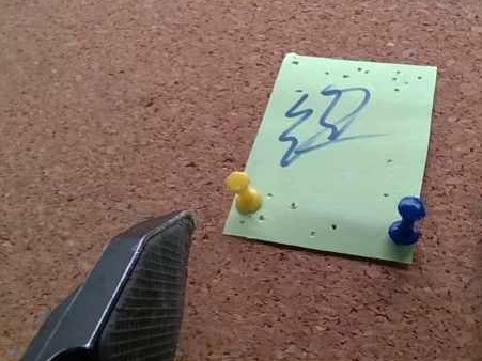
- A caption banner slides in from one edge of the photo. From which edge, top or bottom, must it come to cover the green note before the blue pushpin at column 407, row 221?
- Top
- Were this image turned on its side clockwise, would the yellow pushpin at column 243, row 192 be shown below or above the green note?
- Above
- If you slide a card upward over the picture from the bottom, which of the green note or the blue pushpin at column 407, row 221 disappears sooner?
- The blue pushpin
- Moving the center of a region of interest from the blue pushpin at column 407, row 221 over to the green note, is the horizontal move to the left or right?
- Left
